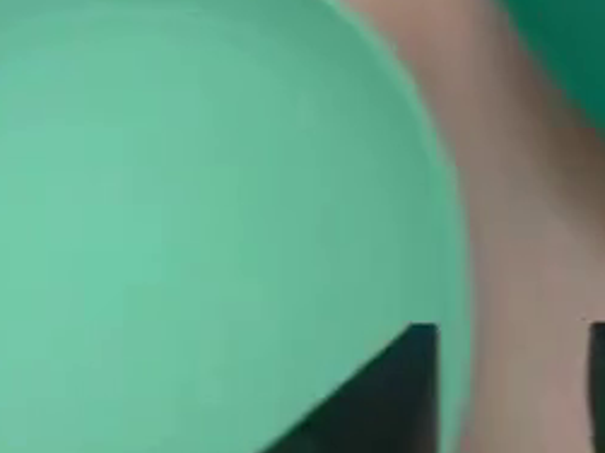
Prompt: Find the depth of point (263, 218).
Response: 239 mm

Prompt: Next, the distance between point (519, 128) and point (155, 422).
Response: 135 mm

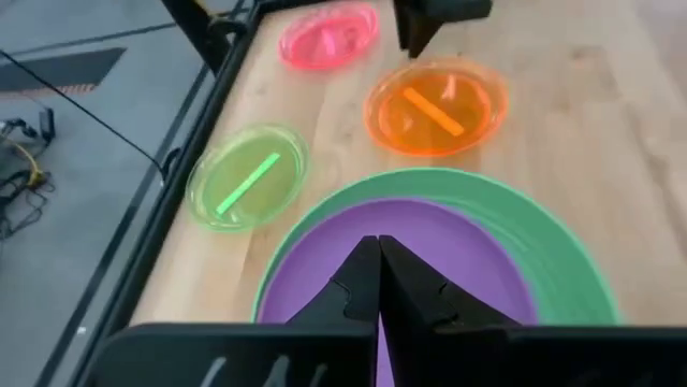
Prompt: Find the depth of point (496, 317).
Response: 60 mm

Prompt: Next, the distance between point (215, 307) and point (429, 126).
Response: 299 mm

